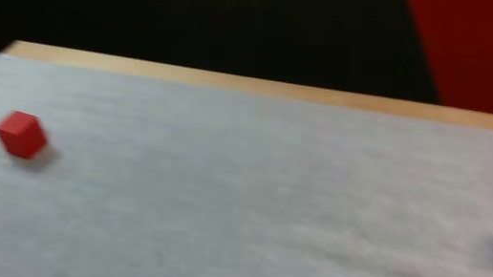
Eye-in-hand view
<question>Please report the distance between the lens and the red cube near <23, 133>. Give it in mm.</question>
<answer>It's 707 millimetres away.</answer>
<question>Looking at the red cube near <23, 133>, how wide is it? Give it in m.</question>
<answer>That'd be about 0.052 metres.</answer>
